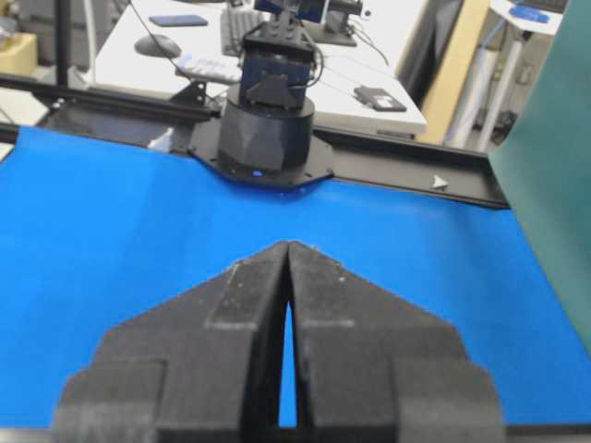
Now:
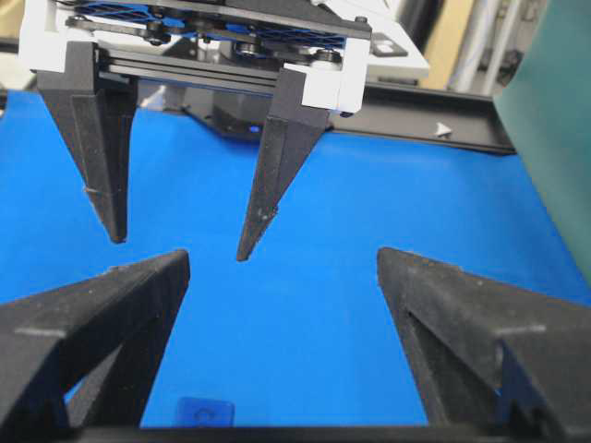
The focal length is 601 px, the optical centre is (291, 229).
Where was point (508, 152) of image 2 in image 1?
[502, 207]
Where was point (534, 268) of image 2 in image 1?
[525, 319]
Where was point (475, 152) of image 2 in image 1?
[469, 206]
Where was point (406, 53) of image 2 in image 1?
[405, 109]
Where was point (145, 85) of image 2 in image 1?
[153, 127]
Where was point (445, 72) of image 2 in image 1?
[441, 128]
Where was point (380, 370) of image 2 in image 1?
hidden
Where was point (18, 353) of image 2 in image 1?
on the gripper
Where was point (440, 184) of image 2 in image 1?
[435, 234]
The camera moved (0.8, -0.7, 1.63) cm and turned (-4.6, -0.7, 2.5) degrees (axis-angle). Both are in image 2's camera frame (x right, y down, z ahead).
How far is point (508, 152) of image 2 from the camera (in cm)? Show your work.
Same point in image 1: (502, 207)
Lens distortion: small
With the camera's turn undone = (502, 207) rotated by (4.6, 0.7, -2.5) degrees = (510, 149)
Shift in y = 149 - 152 = -3 px, too small to triangulate
Depth by eye ~ 78.6 cm
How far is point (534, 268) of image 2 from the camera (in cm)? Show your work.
Same point in image 1: (525, 319)
Lens distortion: small
With the camera's turn undone = (525, 319) rotated by (4.6, 0.7, -2.5) degrees = (534, 260)
Shift in y = 260 - 268 = -8 px, too small to triangulate
Depth by eye ~ 61.7 cm
